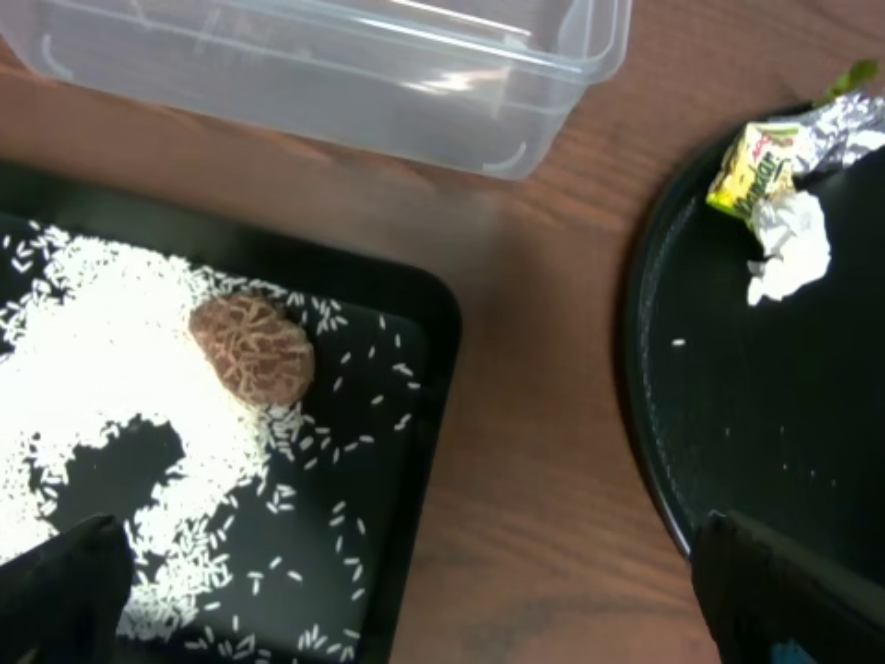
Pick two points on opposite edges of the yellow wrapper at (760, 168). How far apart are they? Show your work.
Physical size ~ 5.9 cm
Endpoints: (737, 216), (784, 122)
Size in the image = sqrt((784 - 737)**2 + (216 - 122)**2) = 105 px
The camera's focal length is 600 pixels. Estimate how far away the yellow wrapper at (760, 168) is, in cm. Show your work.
Depth = focal length * physical size / size in the image = 600 * 5.9 / 105 = 33.7 cm
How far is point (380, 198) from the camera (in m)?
0.327
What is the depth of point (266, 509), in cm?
26.6
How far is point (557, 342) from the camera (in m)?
0.311
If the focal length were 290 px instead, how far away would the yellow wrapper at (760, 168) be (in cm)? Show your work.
Depth = focal length * physical size / size in the image = 290 * 5.9 / 105 = 16.3 cm
